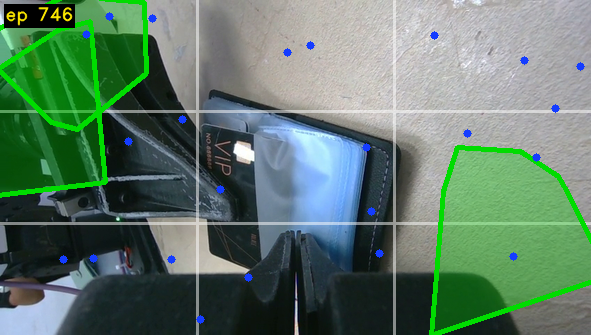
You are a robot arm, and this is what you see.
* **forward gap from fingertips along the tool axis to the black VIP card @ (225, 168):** 4cm.
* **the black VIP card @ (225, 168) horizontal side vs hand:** Left.
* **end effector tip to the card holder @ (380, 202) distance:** 5cm.
